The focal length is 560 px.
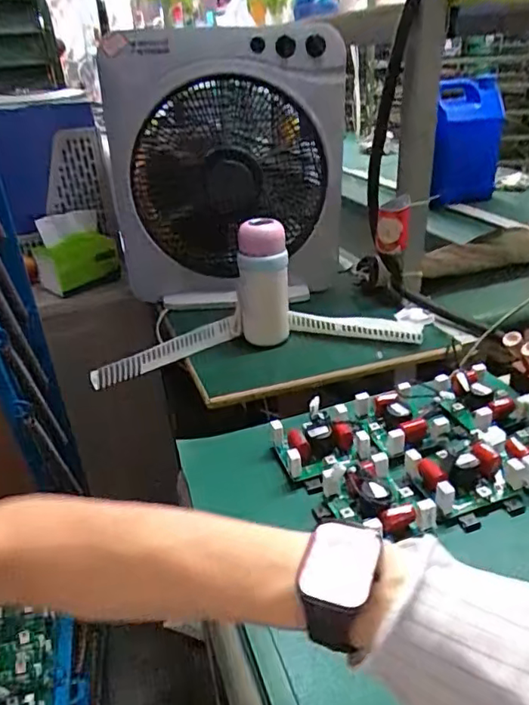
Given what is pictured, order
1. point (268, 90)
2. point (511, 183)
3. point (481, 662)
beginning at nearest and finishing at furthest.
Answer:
point (481, 662) < point (268, 90) < point (511, 183)

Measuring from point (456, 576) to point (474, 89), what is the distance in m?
1.382

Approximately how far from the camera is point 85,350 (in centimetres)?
114.5

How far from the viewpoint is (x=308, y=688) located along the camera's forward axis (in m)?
0.372

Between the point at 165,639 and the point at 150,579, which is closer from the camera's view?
the point at 150,579

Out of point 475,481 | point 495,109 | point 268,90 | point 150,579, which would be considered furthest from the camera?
point 495,109

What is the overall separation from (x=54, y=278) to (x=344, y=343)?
62.2 cm

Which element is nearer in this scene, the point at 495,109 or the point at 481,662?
the point at 481,662

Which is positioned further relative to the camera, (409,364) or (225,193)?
(225,193)

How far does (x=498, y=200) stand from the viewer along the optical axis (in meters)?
1.586

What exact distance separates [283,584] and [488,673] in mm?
105

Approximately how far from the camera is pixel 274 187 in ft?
3.639

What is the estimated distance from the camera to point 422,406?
1.977 feet

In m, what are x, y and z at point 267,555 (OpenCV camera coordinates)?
(0.002, 0.113, 0.307)

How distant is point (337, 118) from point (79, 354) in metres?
0.688

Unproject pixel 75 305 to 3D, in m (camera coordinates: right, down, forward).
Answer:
(-0.378, -0.094, 1.118)

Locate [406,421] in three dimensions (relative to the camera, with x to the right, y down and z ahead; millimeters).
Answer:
(148, 72, 576)

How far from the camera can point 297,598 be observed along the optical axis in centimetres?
28.6

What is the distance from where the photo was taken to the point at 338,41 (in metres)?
0.792

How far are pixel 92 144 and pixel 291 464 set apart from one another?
90.6 cm

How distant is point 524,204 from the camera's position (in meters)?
1.590

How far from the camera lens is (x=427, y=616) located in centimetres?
27.0

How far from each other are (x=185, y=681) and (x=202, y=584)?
106.8cm
